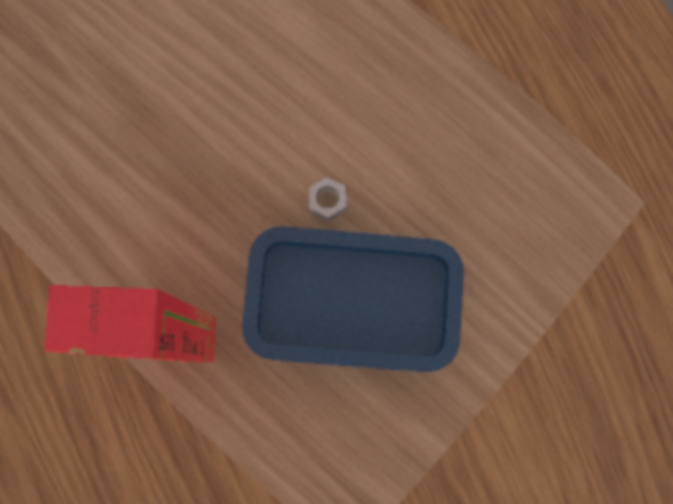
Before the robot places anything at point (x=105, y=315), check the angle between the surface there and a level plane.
0 degrees
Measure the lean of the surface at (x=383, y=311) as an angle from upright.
90 degrees
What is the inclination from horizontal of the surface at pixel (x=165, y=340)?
90 degrees
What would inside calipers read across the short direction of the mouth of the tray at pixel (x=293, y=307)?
0.05 m
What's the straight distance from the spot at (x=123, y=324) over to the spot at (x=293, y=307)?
0.12 m
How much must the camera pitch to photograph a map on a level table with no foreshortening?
11 degrees
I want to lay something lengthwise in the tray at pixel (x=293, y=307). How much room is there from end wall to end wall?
0.09 m
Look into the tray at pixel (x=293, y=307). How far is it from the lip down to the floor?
0.01 m
